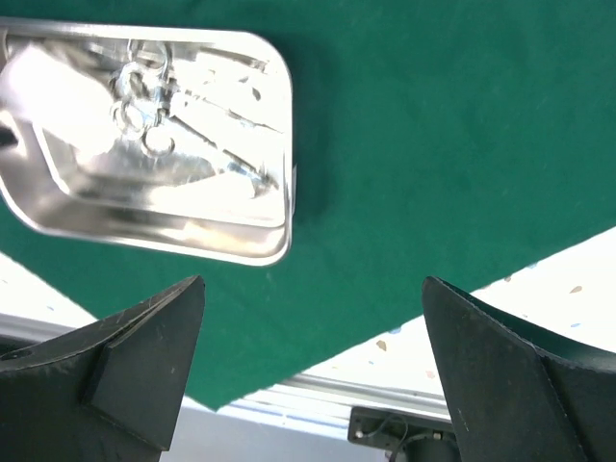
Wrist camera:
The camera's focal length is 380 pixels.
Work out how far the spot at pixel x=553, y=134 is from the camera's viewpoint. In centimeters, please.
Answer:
About 24.2 centimeters.
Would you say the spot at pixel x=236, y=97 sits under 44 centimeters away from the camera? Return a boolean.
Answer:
True
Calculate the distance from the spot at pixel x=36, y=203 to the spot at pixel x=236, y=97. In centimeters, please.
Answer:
About 19.8 centimeters.
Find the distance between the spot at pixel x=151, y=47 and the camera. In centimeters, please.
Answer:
About 25.6 centimeters.
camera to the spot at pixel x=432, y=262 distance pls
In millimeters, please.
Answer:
About 317 millimeters.
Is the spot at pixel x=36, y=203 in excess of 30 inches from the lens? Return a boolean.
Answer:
False
